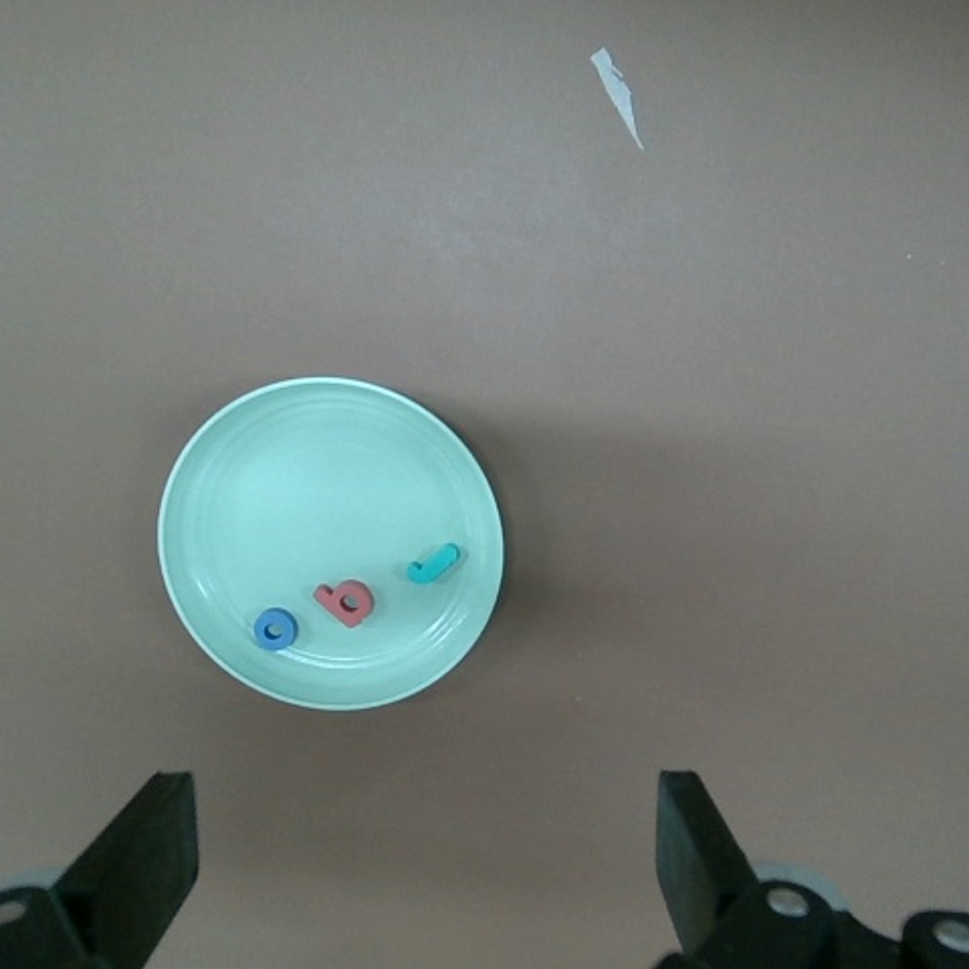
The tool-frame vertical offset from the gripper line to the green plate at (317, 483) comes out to 1.6 inches up.
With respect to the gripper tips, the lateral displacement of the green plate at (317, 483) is 3.3 inches to the left.
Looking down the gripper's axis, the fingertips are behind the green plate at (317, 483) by 11.8 inches.
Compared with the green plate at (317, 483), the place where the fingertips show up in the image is lower.
